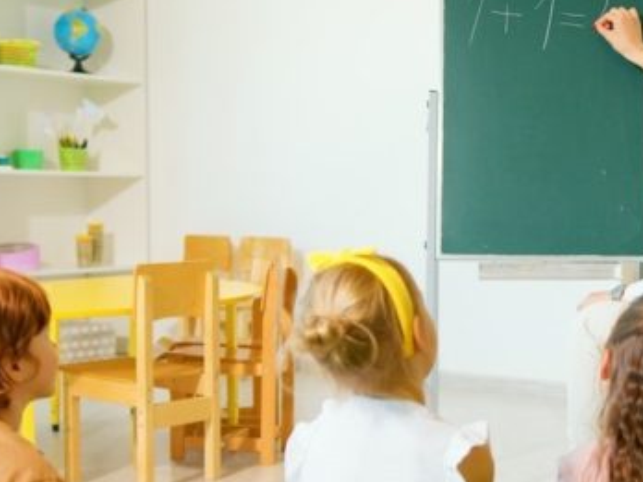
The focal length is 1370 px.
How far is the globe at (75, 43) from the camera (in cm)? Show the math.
Endpoints: (76, 8), (76, 72)
Physical span ≈ 31.6 cm
Span in pixels = 72 - 8 = 64 px
Depth = focal length × physical span / span in pixels = 1370 × 31.6 / 64 = 676.4 cm
